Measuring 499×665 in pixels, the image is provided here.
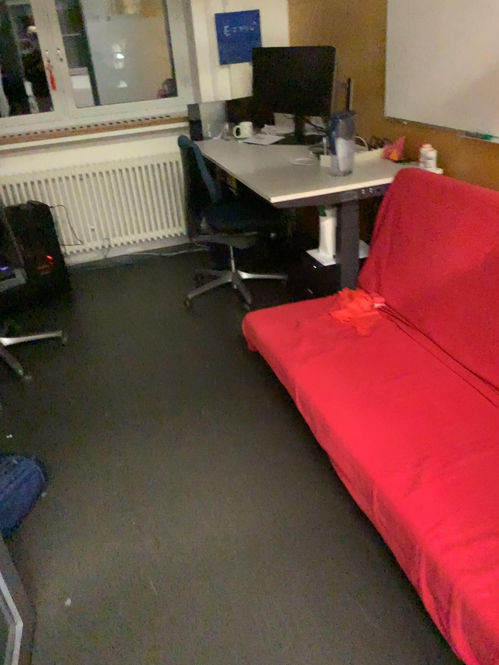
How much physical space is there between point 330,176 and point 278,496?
54.5 inches

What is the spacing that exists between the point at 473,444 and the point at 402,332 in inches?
26.2

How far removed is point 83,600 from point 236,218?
2265mm

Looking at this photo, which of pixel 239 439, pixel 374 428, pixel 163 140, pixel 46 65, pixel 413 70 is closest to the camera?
pixel 374 428

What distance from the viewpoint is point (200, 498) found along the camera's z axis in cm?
196

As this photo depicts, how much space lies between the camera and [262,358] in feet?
7.17

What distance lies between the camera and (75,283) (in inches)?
152

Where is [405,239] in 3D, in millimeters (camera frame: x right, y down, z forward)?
(647, -355, 2277)

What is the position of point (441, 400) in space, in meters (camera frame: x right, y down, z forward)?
(0.61, 0.24, 1.75)

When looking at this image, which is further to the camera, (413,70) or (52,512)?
(413,70)

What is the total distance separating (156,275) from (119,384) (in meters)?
1.38

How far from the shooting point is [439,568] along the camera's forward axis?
1.22 m

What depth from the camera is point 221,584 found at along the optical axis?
1.64m

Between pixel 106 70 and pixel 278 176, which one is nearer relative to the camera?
pixel 278 176

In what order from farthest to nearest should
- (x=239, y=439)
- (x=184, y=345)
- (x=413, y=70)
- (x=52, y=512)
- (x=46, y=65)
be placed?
(x=46, y=65) > (x=184, y=345) > (x=413, y=70) > (x=239, y=439) > (x=52, y=512)

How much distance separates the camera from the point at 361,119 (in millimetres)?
3074

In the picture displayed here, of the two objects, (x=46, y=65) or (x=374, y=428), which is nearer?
(x=374, y=428)

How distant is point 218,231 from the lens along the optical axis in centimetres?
321

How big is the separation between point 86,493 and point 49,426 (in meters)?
0.51

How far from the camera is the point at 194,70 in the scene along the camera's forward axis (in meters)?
3.88

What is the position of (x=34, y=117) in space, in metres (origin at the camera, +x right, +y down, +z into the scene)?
(-1.45, -1.41, 3.74)

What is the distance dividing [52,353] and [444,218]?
2.11 m

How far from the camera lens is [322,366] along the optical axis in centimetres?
195
